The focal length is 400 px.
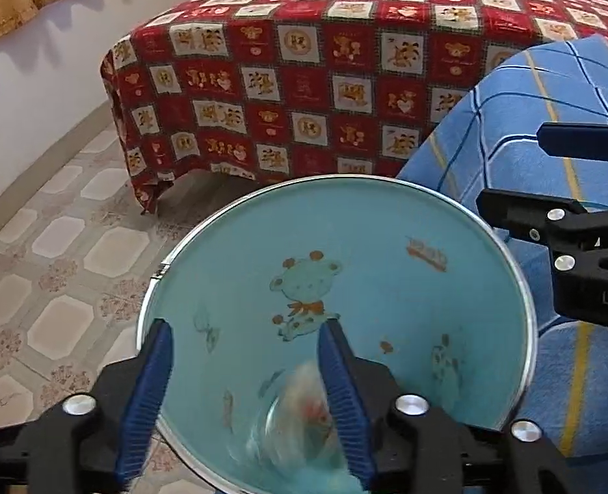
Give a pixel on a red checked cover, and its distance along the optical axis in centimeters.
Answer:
[342,62], 69.6 centimeters

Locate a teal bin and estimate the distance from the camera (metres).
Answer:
(374, 284), 0.340 metres

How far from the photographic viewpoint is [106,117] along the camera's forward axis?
1735 millimetres

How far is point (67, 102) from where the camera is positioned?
4.936 feet

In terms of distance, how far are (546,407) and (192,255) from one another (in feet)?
0.763

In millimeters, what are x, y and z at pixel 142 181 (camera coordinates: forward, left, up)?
(1080, 462, 188)

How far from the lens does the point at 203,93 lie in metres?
0.850

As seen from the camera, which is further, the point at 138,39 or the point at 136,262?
the point at 136,262

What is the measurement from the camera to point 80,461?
0.057 meters

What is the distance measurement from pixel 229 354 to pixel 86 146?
1.708 meters

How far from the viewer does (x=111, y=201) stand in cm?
130.7

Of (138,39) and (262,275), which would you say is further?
(138,39)

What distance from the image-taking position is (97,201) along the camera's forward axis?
1319 mm

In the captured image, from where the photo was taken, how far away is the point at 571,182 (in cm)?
22.9

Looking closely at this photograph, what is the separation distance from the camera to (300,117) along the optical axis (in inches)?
32.33

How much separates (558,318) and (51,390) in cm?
102.4

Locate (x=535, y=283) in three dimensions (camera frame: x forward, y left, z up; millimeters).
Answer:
(214, -142, -23)

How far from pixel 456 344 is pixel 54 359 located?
98.1cm

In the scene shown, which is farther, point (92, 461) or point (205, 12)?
point (205, 12)
